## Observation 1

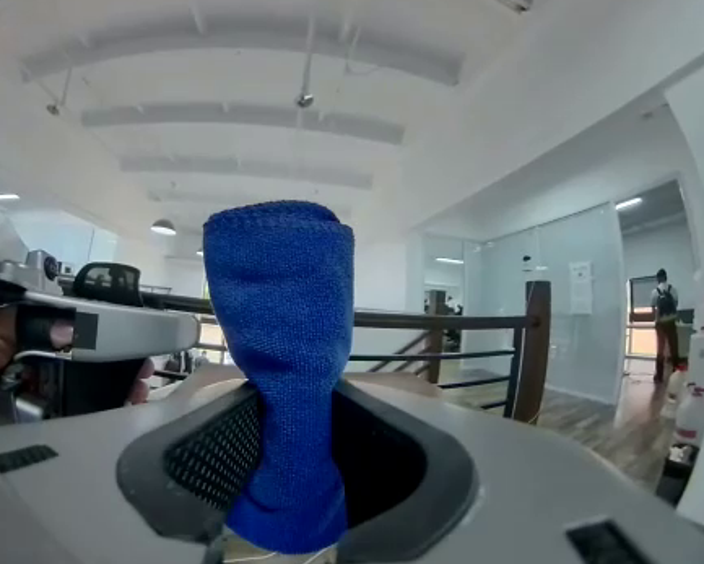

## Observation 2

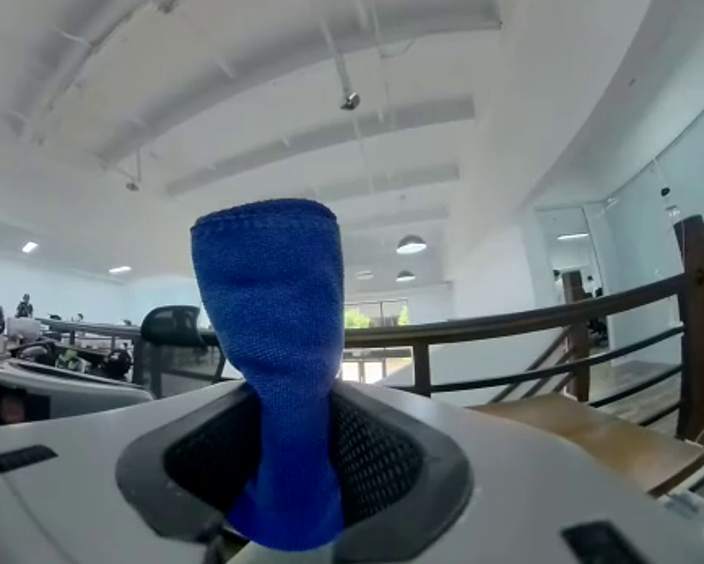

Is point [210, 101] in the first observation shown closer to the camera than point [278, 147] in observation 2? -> yep
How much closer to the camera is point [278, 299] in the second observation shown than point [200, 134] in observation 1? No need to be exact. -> 3.0 metres
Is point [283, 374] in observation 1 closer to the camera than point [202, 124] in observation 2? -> yep
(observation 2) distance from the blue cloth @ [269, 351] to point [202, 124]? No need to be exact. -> approx. 3.8 metres
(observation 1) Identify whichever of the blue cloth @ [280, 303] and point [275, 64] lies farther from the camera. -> point [275, 64]
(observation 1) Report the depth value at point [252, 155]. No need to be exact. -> approx. 3.9 metres
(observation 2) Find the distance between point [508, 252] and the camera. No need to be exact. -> approx. 3.4 metres
